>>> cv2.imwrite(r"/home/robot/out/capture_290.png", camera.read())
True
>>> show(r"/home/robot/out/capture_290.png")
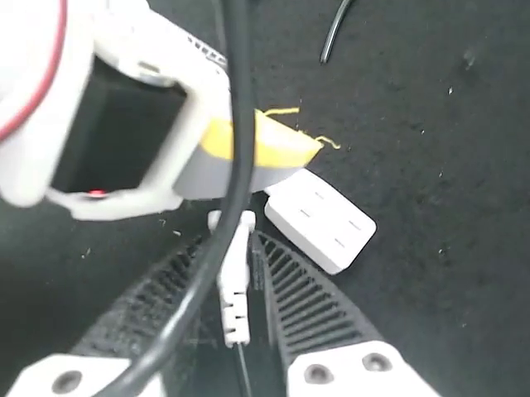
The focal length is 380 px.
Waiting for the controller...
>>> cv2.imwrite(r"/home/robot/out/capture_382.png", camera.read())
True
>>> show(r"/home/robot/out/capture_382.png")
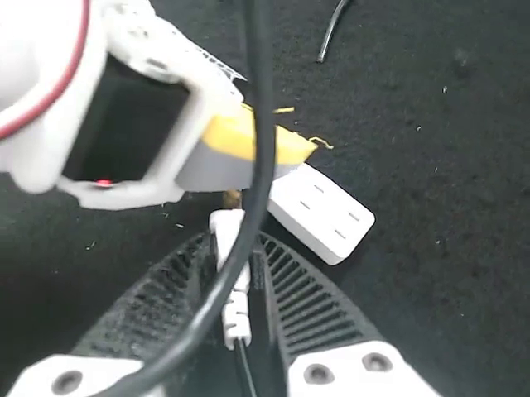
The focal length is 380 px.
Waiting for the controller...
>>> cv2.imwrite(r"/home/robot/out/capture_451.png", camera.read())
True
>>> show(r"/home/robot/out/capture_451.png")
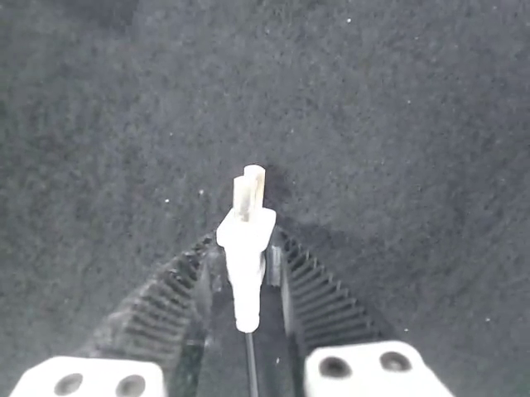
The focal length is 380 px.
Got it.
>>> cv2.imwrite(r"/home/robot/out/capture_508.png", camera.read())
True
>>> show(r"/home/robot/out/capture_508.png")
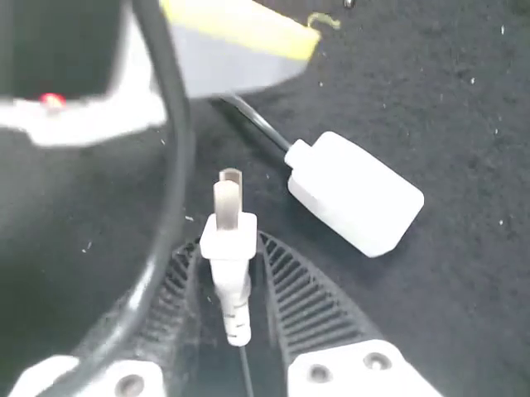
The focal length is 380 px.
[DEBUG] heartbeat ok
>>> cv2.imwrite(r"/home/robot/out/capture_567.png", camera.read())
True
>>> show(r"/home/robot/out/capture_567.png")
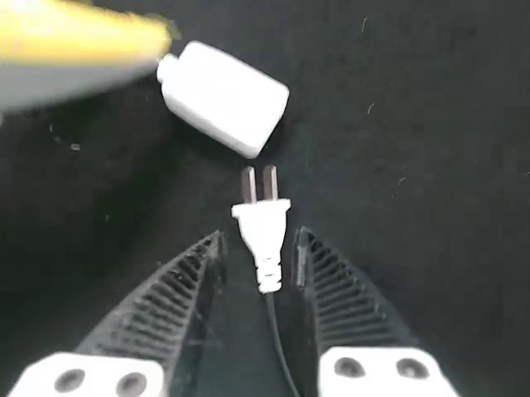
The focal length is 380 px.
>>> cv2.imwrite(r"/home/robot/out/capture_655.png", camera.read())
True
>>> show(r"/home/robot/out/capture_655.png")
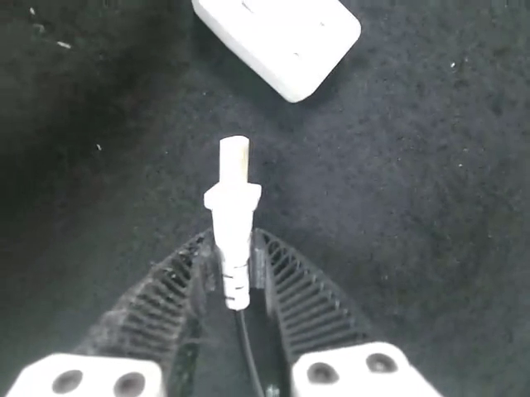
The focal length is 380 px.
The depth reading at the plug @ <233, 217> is 0.112 m.
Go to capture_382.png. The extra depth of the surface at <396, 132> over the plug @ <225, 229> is 0.110 m.
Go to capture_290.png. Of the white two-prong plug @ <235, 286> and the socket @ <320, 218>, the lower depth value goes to the white two-prong plug.
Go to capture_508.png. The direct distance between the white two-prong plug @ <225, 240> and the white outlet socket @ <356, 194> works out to 0.061 m.
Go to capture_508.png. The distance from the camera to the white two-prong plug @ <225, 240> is 0.108 m.
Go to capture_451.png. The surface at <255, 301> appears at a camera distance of 0.119 m.
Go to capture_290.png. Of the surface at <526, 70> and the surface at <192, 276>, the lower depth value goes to the surface at <192, 276>.
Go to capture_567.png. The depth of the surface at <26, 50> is 0.091 m.
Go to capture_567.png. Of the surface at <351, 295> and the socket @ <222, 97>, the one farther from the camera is the socket @ <222, 97>.
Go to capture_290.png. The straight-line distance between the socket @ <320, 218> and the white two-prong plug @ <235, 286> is 0.068 m.
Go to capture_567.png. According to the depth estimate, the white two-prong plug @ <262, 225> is 0.148 m from the camera.
